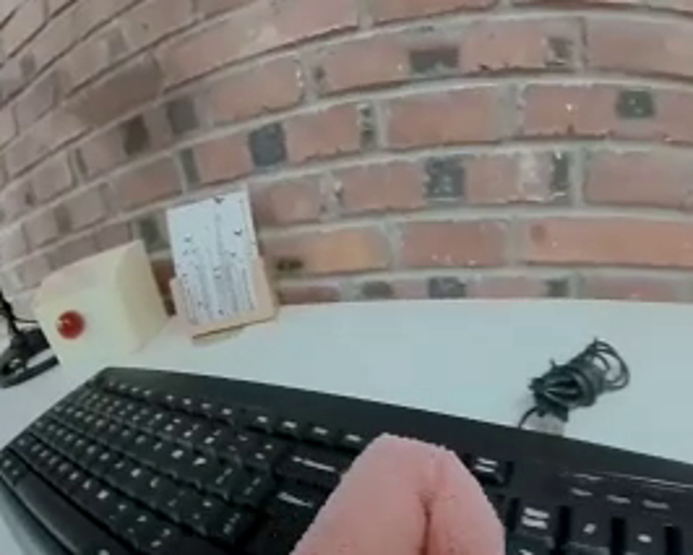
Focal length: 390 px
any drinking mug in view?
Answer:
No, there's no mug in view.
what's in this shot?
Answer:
A white table against a brick wall with a black keyboard, a bundled dark cable, a printed card in a stand and a pale box with a red button, plus a pink gripper tip in the foreground.
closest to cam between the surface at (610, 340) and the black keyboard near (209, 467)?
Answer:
black keyboard near (209, 467)
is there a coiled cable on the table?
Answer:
Yes, a dark one.
